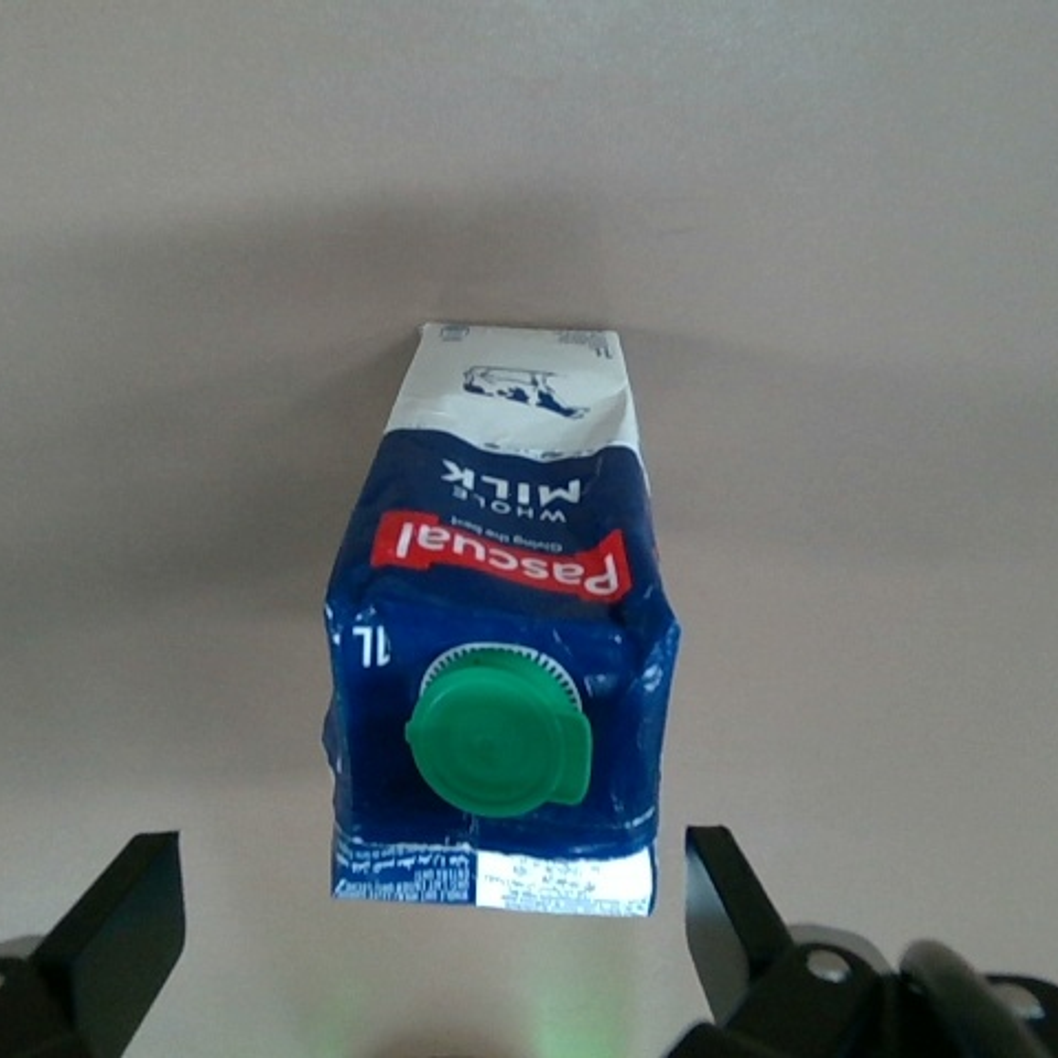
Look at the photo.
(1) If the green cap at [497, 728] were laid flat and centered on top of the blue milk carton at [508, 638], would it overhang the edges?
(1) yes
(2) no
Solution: (2) no
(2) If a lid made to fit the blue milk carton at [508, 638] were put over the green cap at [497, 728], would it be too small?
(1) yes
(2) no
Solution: (2) no
